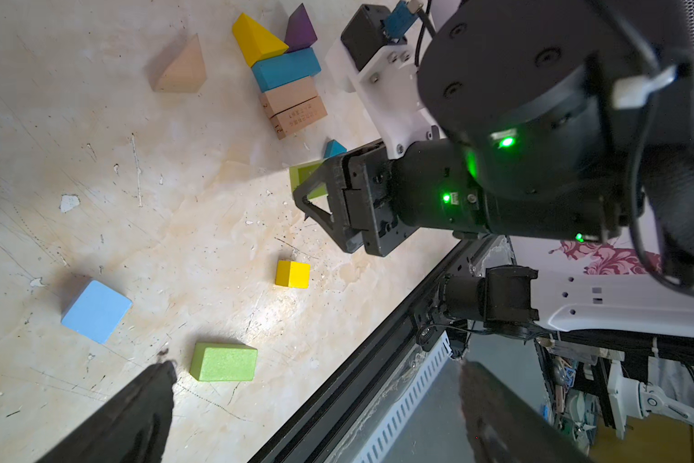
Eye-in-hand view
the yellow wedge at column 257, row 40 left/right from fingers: 0.054 metres to the left
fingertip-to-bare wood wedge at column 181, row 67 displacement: 0.110 metres to the left, 0.071 metres up and 0.222 metres forward
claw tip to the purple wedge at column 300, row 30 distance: 0.359 metres
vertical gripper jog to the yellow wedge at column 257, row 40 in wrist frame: 0.091 metres up
